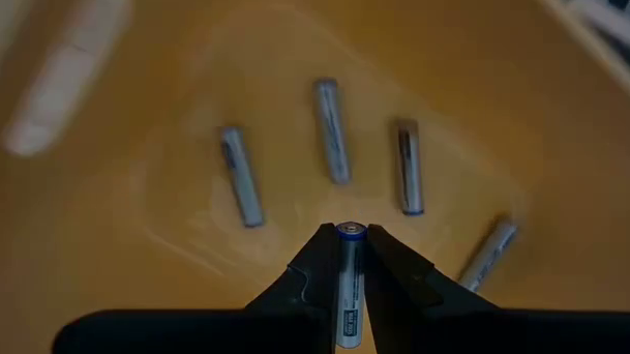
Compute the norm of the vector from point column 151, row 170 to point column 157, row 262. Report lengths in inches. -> approx. 1.7 in
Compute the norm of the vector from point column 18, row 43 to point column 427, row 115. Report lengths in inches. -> approx. 6.8 in
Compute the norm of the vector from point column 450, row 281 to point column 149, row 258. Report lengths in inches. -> approx. 5.3 in
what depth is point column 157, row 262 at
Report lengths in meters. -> approx. 0.153 m
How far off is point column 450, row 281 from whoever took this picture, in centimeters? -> approx. 6.8 cm
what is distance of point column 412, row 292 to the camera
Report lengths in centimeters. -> approx. 6.4 cm
